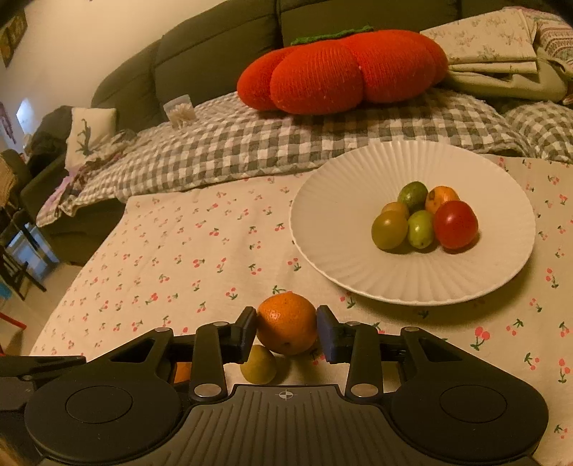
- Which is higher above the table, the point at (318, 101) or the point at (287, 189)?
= point at (318, 101)
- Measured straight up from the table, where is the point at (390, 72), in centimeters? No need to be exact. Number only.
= 11
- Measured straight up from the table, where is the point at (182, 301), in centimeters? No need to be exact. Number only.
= 0
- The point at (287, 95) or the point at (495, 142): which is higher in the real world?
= point at (287, 95)
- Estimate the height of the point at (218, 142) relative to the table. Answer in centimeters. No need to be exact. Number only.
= 5
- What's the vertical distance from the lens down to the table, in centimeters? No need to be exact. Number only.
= 17
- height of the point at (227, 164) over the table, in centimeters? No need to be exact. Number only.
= 3
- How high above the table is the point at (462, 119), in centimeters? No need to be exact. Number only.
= 4
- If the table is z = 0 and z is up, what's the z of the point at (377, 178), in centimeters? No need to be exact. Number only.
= 2
